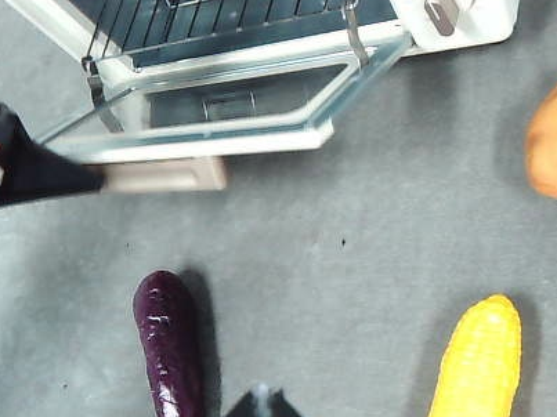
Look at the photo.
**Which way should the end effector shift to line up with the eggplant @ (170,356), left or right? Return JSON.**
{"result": "left"}

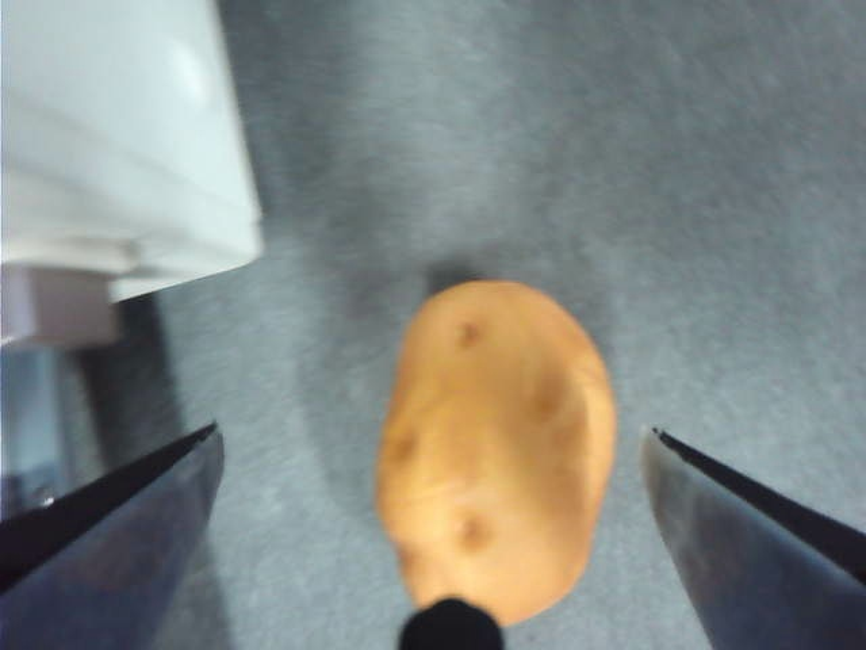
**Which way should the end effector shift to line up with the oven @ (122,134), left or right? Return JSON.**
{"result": "left"}

